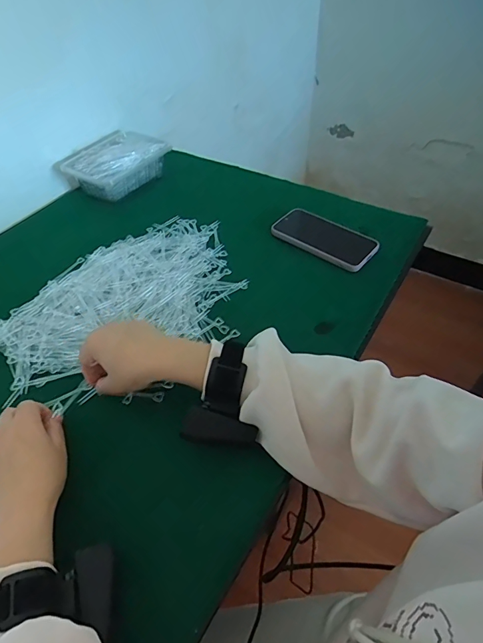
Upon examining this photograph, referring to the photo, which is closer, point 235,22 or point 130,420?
point 130,420

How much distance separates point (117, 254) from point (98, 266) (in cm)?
3.4

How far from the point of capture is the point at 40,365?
49.7 cm

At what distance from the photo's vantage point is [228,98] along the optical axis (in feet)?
4.20

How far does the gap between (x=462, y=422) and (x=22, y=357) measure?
476 millimetres

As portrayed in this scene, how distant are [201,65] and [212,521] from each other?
122.9cm

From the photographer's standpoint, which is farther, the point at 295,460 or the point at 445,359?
the point at 445,359

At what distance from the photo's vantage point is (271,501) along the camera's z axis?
1.633ft

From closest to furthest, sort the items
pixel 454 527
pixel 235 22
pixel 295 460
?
pixel 454 527, pixel 295 460, pixel 235 22

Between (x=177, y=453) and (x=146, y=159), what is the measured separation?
0.51 meters

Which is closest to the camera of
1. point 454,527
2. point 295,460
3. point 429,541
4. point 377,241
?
point 454,527

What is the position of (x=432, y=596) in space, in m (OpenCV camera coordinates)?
(0.125, 0.180, 0.269)

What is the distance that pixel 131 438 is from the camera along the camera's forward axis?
48.7cm

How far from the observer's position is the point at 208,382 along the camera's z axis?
40.1 cm

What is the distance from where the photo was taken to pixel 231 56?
1.19m

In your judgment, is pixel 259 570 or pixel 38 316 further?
pixel 38 316

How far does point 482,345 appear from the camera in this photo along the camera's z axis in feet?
4.58

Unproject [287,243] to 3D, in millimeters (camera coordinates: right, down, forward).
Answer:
(71, -122, 639)

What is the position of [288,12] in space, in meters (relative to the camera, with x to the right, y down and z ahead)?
(0.143, -0.942, 1.248)

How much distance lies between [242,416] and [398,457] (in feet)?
0.47

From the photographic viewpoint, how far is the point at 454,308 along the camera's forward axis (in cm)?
142.4

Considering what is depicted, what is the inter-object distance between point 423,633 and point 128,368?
31.0cm

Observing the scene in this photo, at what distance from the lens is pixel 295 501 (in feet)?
1.64
